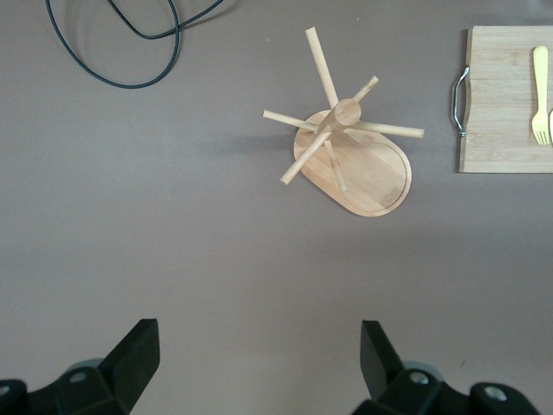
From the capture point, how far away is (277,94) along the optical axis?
0.59m

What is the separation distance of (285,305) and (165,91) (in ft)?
1.42

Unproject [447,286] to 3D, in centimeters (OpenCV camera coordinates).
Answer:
(31.3, 14.5, 61.8)

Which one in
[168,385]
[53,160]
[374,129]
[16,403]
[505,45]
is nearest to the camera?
[16,403]

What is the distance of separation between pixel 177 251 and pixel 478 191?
1.790 ft

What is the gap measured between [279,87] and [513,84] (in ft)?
1.28

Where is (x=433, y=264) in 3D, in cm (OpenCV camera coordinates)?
(28.5, 10.4, 61.5)

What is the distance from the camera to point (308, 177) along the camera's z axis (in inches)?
23.31

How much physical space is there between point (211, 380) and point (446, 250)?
49.9cm

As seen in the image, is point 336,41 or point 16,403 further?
point 336,41

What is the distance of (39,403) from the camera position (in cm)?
10.2

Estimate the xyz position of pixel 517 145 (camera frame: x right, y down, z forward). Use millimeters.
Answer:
(410, -105, 574)

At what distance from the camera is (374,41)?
57.5cm

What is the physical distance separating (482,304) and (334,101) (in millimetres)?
511

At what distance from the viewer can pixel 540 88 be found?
55.7cm

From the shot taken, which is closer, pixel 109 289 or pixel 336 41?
pixel 336 41

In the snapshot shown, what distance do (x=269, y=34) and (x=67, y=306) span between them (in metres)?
0.61

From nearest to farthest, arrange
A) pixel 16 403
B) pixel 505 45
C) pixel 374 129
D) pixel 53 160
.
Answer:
pixel 16 403 < pixel 374 129 < pixel 505 45 < pixel 53 160

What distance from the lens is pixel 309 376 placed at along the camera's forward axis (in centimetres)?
64.3

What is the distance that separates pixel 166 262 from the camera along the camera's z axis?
0.62 m

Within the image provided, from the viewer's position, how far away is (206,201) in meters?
0.61

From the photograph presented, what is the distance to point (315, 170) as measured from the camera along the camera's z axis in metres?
0.59

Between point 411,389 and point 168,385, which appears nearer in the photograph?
point 411,389
